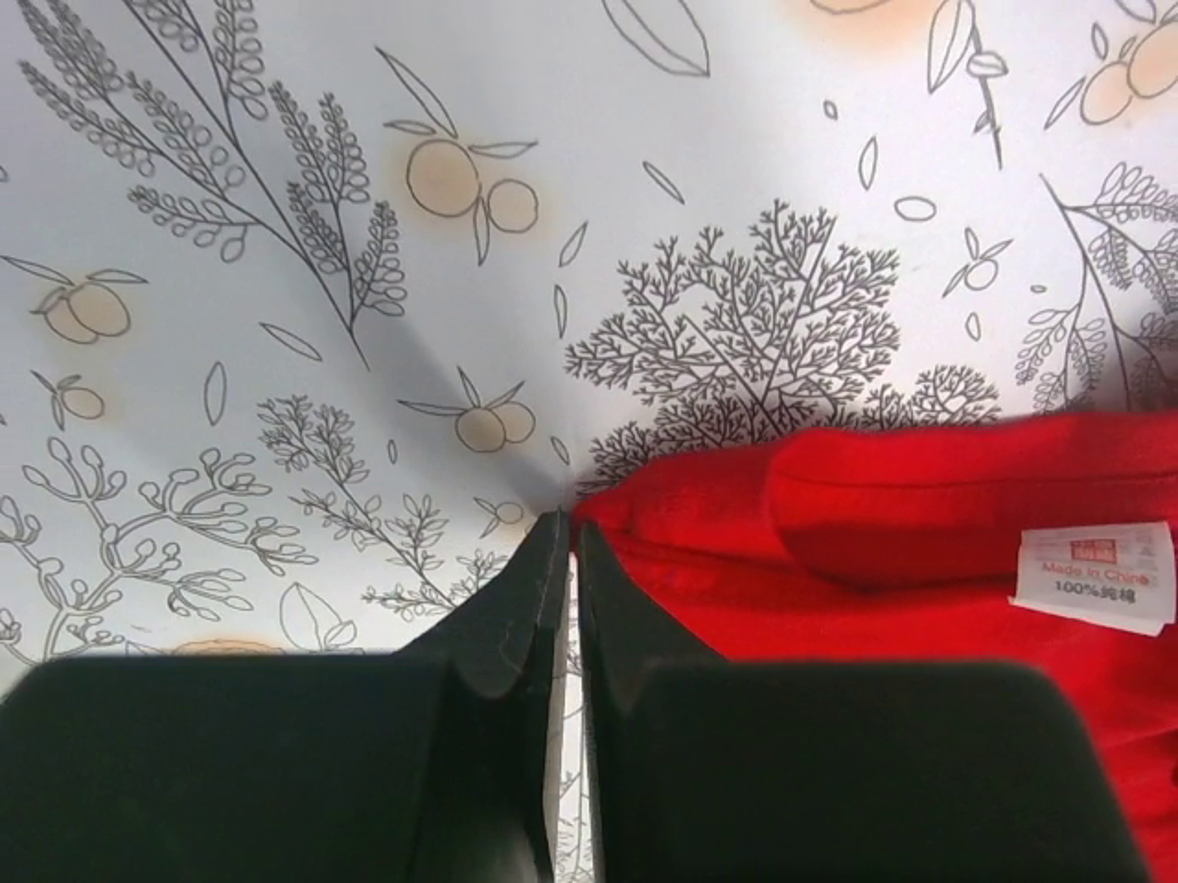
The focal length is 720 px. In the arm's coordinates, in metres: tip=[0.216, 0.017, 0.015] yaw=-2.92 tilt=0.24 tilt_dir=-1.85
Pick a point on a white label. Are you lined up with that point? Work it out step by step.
White label: at (1096, 573)
Spot straight below the gripper: (565, 516)
Gap right in the picture: about 0.103 m
Gap up in the picture: about -0.001 m
Picture right, in the arm's axes = (cos(yaw), sin(yaw)) = (cos(-2.92), sin(-2.92)) = (-0.976, -0.220)
Picture up, in the arm's axes = (-sin(yaw), cos(yaw)) = (0.220, -0.976)
Move = gap right * picture right + gap up * picture up = 0.103 * (-0.976, -0.220) + (-0.001) * (0.220, -0.976) = (-0.101, -0.022) m
Target = tip + move = (0.216, 0.017) + (-0.101, -0.022) = (0.115, -0.005) m
Distance to move = sqrt((-0.101)^2 + (-0.022)^2) = 0.103 m
Lined up (within 0.02 m)? 0.103 >= 0.02, so no
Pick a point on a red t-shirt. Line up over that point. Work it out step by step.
Red t-shirt: at (921, 534)
Spot straight below the gripper: (565, 516)
Gap right in the picture: about 0.074 m
Gap up in the picture: about -0.001 m
Picture right, in the arm's axes = (cos(yaw), sin(yaw)) = (cos(-2.92), sin(-2.92)) = (-0.976, -0.220)
Picture up, in the arm's axes = (-sin(yaw), cos(yaw)) = (0.220, -0.976)
Move = gap right * picture right + gap up * picture up = 0.074 * (-0.976, -0.220) + (-0.001) * (0.220, -0.976) = (-0.072, -0.015) m
Target = tip + move = (0.216, 0.017) + (-0.072, -0.015) = (0.144, 0.002) m
Distance to move = sqrt((-0.072)^2 + (-0.015)^2) = 0.074 m
Lined up to begin with (within 0.02 m)? 0.074 >= 0.02, so no
